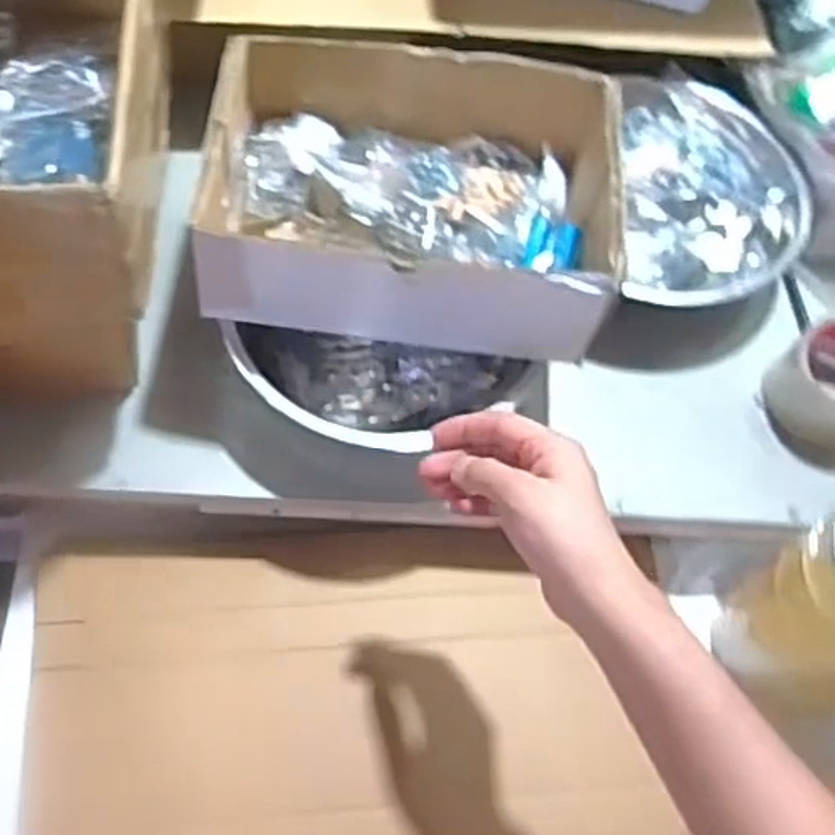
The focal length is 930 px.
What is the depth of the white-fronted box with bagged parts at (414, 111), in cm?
69.6
